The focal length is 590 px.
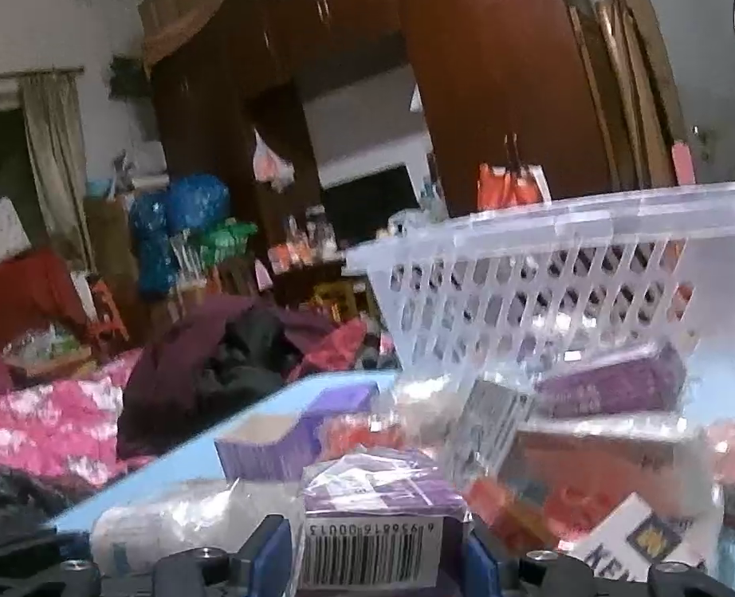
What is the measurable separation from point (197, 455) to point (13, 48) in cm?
414.0

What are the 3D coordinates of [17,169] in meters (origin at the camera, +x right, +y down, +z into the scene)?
(-2.279, -0.924, 3.369)

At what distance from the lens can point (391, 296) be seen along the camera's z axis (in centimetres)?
40.1

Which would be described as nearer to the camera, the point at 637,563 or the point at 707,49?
the point at 637,563

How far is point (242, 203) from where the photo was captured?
3.491 meters

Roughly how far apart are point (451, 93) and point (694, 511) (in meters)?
2.625

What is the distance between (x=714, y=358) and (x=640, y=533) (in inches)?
6.16

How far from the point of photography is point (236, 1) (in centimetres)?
313.7

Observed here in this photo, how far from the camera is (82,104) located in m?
3.714

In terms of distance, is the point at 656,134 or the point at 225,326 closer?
the point at 225,326

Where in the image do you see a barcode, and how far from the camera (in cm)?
[371, 548], 11.7 cm

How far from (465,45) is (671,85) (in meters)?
0.940

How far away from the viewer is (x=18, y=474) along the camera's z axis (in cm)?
92.4

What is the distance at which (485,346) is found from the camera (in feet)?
1.198

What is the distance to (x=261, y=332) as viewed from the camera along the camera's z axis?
131.6 centimetres

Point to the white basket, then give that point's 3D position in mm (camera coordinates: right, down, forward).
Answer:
[578, 285], at (115, -9, 312)

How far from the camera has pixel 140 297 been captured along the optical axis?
11.651 feet

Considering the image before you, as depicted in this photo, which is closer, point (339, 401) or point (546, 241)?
point (546, 241)

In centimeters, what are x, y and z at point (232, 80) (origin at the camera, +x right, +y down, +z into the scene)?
(-79.1, -131.1, 331.9)
